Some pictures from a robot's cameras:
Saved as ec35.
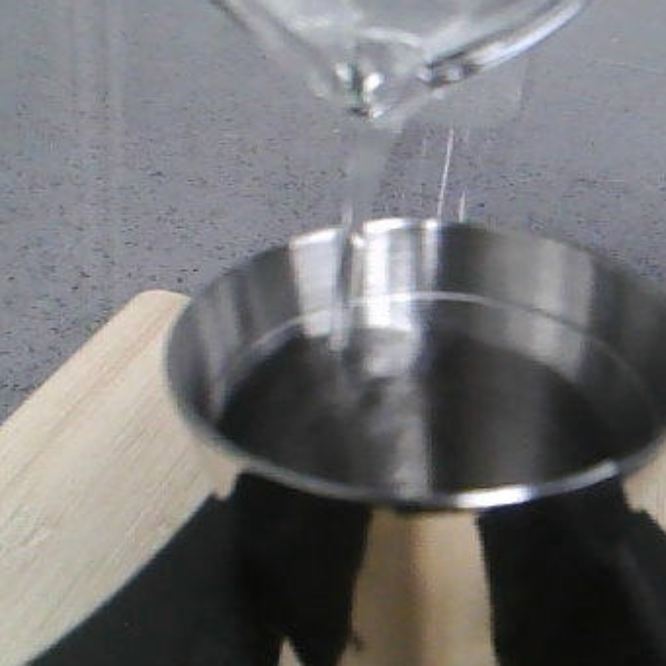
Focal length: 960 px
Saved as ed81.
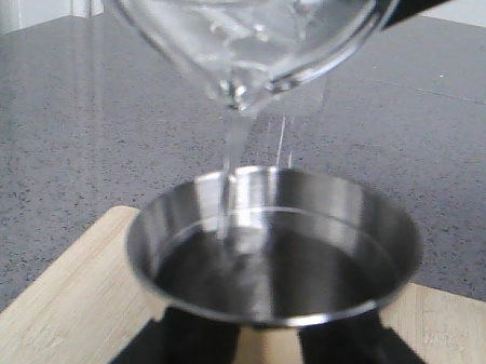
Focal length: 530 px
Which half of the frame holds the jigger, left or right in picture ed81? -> right
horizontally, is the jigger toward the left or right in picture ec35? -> right
